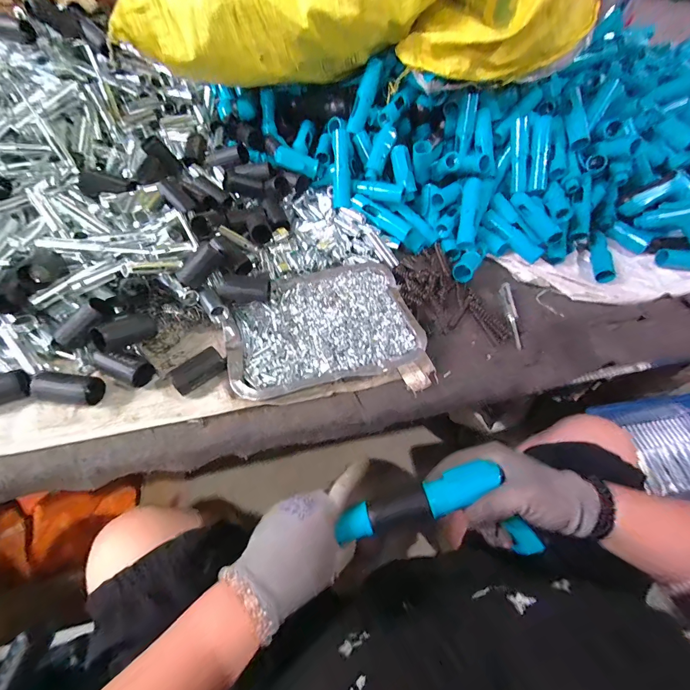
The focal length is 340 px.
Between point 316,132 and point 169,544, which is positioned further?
point 316,132

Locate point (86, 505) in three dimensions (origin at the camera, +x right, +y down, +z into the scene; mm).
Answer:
(-493, 305, 646)

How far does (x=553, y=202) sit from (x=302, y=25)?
50.5 cm

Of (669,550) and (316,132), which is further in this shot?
(316,132)

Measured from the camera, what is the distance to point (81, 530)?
2.050 ft

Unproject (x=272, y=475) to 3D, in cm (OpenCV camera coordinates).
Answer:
(-19.4, 34.7, 90.3)

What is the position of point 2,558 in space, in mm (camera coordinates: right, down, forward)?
(-621, 387, 615)

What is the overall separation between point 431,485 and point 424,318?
244 millimetres

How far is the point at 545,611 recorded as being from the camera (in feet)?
0.774

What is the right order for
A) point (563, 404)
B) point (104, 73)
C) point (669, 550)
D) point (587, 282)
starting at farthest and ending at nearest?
1. point (563, 404)
2. point (104, 73)
3. point (587, 282)
4. point (669, 550)

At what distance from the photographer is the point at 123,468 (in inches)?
14.76

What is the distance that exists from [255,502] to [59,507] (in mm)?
425

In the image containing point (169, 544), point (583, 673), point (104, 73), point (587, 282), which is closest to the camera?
point (583, 673)

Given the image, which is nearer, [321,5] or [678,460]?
[321,5]

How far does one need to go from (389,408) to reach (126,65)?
0.849 metres

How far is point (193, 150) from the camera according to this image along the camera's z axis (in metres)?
0.632

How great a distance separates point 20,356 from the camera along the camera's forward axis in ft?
1.343

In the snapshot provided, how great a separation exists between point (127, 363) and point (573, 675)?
1.524ft

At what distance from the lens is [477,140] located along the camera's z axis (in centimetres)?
62.7

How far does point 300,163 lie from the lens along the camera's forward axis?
0.600 m

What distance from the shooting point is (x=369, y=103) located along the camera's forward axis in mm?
607

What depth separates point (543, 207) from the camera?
0.605 m

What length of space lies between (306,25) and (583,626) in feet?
2.510
